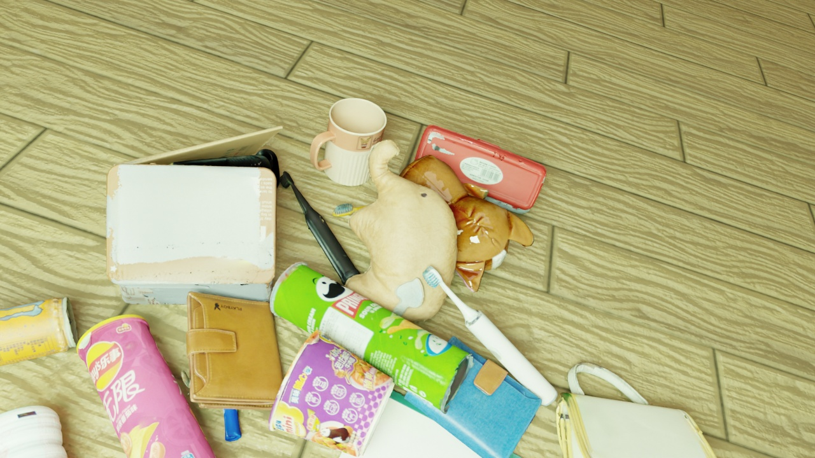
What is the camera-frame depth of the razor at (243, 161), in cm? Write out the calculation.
Edge pixels: (174, 162), (279, 183)
Real span parallel to the image plane ≈ 14.4 cm
Span in pixels = √((279 - 174)² + (183 - 162)²) = 107 px
Focal length ≈ 580 px
Distance = focal length · real span / span in pixels = 580 · 14.4 / 107 = 78.1 cm
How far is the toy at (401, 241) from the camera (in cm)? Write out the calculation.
Edge pixels: (394, 142), (394, 312)
Real span parallel to the image plane ≈ 21.3 cm
Span in pixels = 312 - 142 = 170 px
Distance = focal length · real span / span in pixels = 580 · 21.3 / 170 = 72.7 cm
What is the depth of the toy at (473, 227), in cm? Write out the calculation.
Edge pixels: (414, 160), (501, 263)
Real span parallel to the image plane ≈ 18.7 cm
Span in pixels = √((501 - 414)² + (263 - 160)²) = 135 px
Distance = focal length · real span / span in pixels = 580 · 18.7 / 135 = 80.3 cm
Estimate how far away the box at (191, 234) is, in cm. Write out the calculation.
Edge pixels: (106, 233), (276, 233)
Real span parallel to the image plane ≈ 19.5 cm
Span in pixels = 276 - 106 = 170 px
Distance = focal length · real span / span in pixels = 580 · 19.5 / 170 = 66.5 cm
